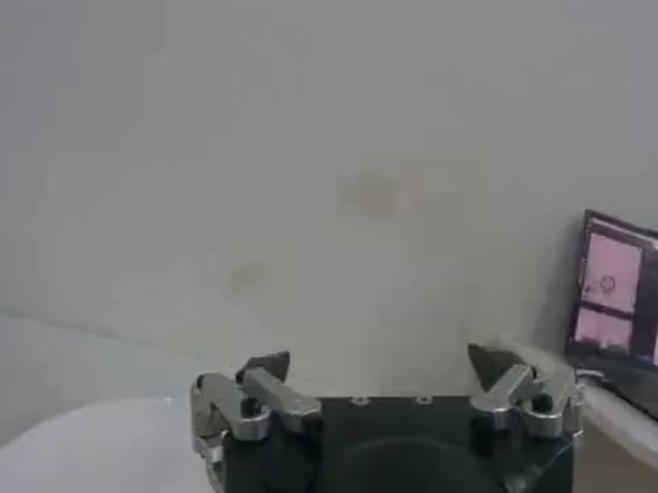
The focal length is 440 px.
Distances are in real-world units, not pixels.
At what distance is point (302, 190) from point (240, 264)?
0.146 m

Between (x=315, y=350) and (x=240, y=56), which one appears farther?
(x=315, y=350)

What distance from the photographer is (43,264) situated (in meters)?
0.651

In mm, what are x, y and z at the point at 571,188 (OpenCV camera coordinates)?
(418, -101, 722)

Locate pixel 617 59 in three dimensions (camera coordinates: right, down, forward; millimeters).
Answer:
(487, -316, 702)

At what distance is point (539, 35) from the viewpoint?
2.236ft

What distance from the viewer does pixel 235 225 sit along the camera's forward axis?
67.1cm

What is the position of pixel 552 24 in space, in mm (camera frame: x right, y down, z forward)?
(363, -359, 682)

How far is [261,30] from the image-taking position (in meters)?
0.640

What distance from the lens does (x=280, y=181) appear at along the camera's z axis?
669mm

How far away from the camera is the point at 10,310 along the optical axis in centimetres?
65.3

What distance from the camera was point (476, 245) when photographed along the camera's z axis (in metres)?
0.716

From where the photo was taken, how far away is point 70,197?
2.117 ft

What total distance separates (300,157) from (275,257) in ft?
0.518

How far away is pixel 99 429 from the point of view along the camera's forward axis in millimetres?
434

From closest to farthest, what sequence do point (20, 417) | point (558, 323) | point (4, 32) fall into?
point (20, 417), point (4, 32), point (558, 323)

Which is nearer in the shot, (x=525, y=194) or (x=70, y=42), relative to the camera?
(x=70, y=42)

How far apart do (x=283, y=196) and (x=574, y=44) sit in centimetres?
53.7

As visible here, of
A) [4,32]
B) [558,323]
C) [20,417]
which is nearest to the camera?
[20,417]

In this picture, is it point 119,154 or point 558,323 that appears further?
point 558,323

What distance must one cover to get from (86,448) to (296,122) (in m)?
0.479

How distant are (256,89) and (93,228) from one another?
31.0 cm

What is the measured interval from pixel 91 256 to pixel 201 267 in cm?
15.4
